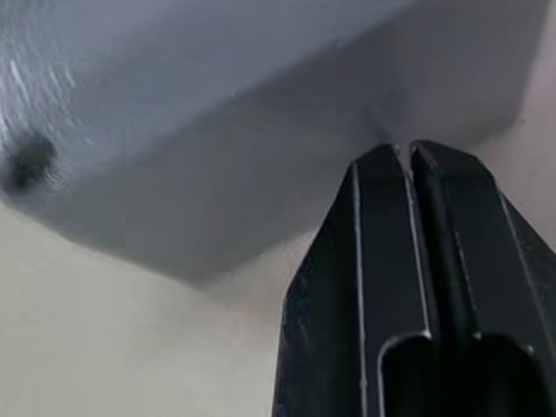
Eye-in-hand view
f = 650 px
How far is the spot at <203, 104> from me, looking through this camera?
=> approximately 7.0 centimetres
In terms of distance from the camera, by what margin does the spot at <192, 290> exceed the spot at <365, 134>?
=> approximately 3.6 centimetres
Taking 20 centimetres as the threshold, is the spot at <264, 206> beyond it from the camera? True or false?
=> false
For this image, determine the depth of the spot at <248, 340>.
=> approximately 11.5 centimetres
